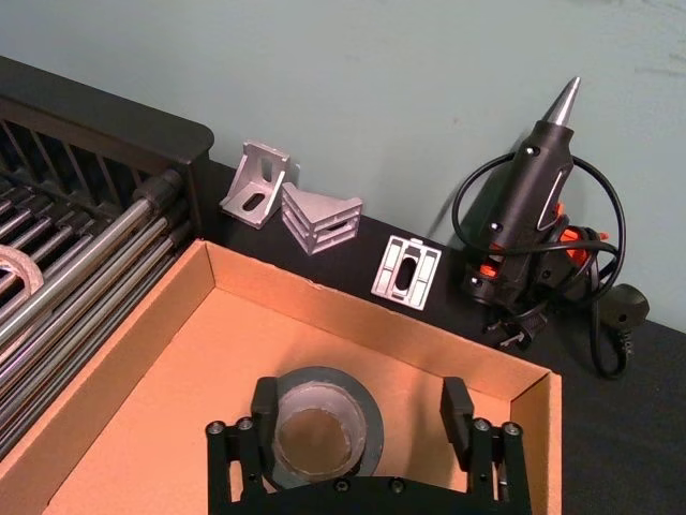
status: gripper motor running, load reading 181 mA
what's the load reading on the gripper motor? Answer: the gripper motor load is reading 181 mA.
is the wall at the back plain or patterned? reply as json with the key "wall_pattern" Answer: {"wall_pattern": "plain"}
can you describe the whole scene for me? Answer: an open cardboard box with a roll of grey tape in it sits in front of a pair of black gripper fingers. behind it on a black surface are three silver metal brackets and a black glue gun with its cord looped around it. on the left there's a black frame with shiny metal rods, and the wall behind is a pale blue-green.
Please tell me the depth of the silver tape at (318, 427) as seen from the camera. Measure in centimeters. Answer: Maybe 21.3 centimeters.
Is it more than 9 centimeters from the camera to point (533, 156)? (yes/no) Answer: yes
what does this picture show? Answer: a gripper over an open cardboard box holding a roll of tape, with metal brackets, a glue gun and some metal rods around it.
